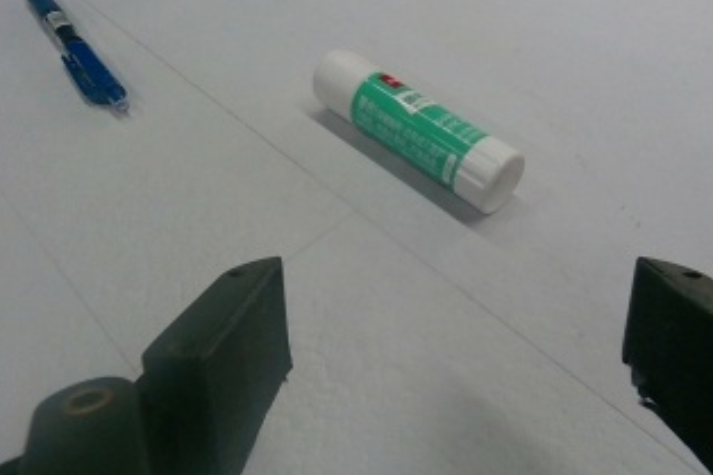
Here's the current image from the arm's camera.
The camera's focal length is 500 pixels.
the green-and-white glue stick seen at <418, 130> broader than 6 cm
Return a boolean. False
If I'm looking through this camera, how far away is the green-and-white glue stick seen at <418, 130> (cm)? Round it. About 19 cm.
